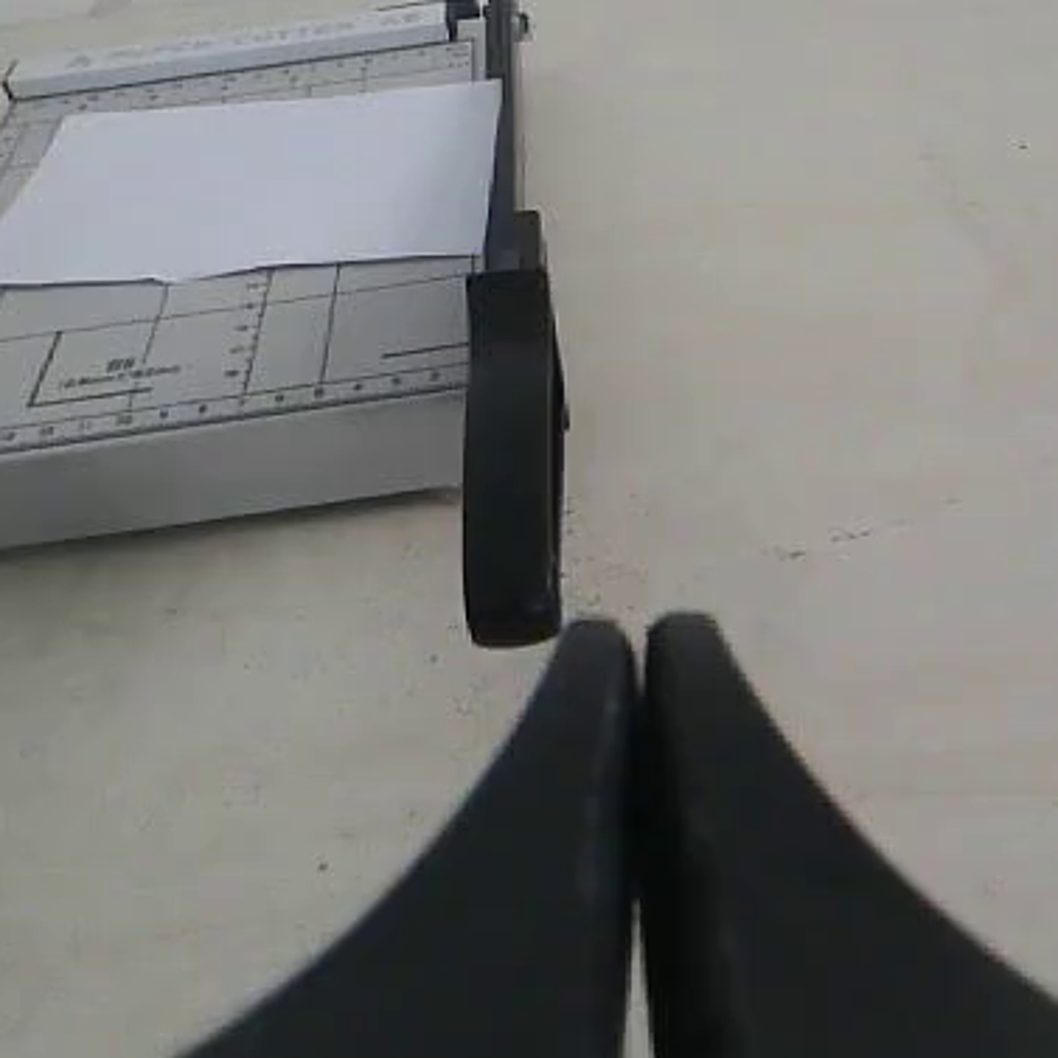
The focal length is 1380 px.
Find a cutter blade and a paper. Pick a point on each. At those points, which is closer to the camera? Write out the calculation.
Cutter blade: pixel (512, 433), depth ≈ 28.8 cm
Paper: pixel (242, 186), depth ≈ 44.7 cm
Depths: 28.8 < 44.7
Answer: cutter blade
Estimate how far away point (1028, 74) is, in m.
0.519
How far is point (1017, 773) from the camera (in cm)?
29.5
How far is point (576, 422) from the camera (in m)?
0.399
